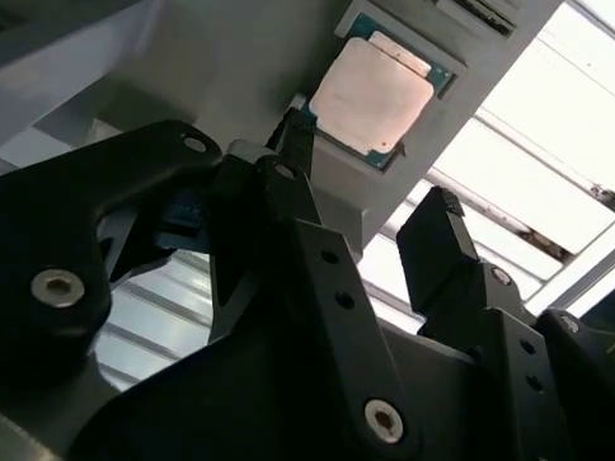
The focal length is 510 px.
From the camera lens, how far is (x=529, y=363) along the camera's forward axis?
0.089 metres

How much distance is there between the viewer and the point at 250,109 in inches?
9.08

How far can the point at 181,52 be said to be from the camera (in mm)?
219

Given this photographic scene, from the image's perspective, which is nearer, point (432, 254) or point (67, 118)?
point (432, 254)

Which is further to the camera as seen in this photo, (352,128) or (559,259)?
(559,259)

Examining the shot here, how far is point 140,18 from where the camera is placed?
7.80 inches

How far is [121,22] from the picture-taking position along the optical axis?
0.178 m

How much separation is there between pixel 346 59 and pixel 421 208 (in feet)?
0.263

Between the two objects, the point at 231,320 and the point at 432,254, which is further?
the point at 432,254

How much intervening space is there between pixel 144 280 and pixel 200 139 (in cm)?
20.8

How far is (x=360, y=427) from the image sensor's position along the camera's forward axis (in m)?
0.062

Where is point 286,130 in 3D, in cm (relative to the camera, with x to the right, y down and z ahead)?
(-0.6, -2.8, 13.8)

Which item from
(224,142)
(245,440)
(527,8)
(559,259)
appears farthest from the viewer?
(559,259)

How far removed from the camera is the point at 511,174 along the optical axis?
0.246m

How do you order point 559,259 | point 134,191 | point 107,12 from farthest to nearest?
point 559,259
point 107,12
point 134,191

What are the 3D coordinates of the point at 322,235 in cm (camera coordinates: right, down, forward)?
(0.3, 0.1, 9.5)

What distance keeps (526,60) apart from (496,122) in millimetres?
31

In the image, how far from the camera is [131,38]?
19.9 centimetres

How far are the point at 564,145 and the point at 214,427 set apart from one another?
0.228 m

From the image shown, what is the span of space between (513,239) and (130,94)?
20.8cm

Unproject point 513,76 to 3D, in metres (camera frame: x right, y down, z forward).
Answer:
(0.093, -0.069, 0.218)

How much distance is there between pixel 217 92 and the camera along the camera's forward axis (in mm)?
227

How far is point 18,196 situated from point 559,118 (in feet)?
0.743
